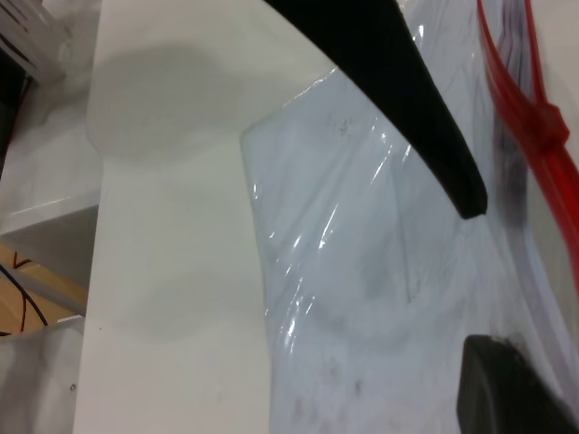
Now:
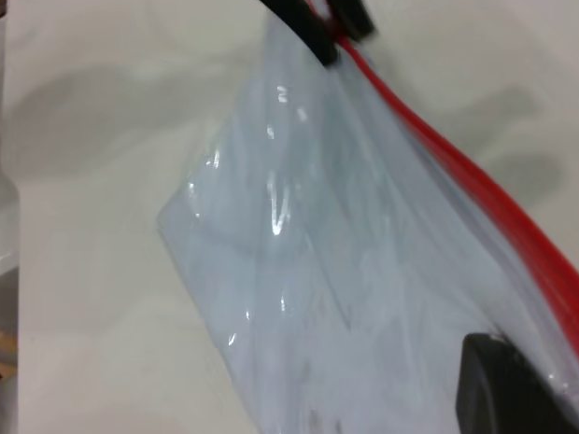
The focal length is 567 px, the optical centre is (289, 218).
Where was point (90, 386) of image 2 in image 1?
[163, 403]
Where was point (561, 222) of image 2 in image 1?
out of view
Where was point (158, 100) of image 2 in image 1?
[277, 93]
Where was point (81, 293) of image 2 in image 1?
[166, 294]
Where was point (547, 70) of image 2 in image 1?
out of view
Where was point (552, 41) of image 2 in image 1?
out of view
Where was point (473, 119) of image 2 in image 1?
out of view
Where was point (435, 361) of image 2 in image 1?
out of view
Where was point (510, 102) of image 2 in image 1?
out of view
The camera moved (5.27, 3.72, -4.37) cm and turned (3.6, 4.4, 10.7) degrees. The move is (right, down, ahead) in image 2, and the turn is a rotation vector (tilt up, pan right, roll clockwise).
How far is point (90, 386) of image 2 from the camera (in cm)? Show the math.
Same point in image 1: (163, 403)
Lens distortion: small
Without the rotation = (163, 403) rotated by (-3.6, -4.4, -10.7) degrees = (155, 472)
Parallax in y = 472 - 386 = 86 px
Pixels from centre = 472 - 218 = 254 px
Depth = (focal length · move down - pixels from centre · move ahead) / parallax = (567 · 3.72 - 254 · (-4.37)) / 86 = (2109.24 - (-1109.98)) / 86 = 3219.22 / 86 = 37.4 cm
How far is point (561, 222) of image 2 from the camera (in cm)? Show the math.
Same point in image 1: out of view, so can't triangulate
Depth by eye ≈ 29.2 cm
